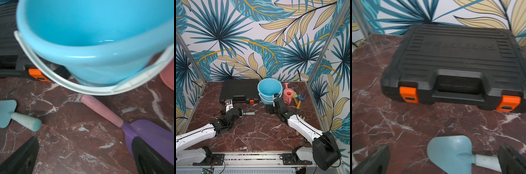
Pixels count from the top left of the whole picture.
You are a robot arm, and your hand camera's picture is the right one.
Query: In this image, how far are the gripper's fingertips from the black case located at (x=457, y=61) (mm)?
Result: 226
